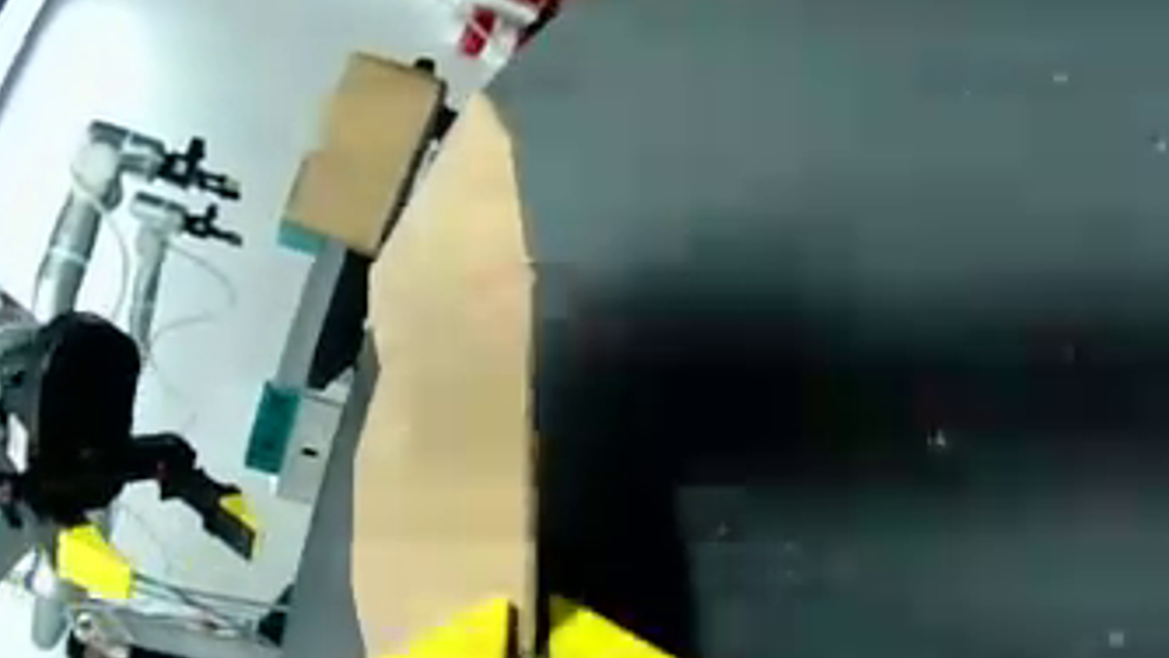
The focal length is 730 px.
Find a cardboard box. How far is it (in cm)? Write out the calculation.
Pixel: (351, 183)
Edge pixels: (330, 236), (400, 65)
Size in the image = √((400 − 330)² + (236 − 65)²) = 185 px
Physical size ≈ 34.7 cm
Distance from the camera = focal length × physical size / size in the image = 730 × 34.7 / 185 = 136.9 cm
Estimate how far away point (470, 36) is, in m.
3.447
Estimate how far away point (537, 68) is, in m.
0.525
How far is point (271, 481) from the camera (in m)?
2.940
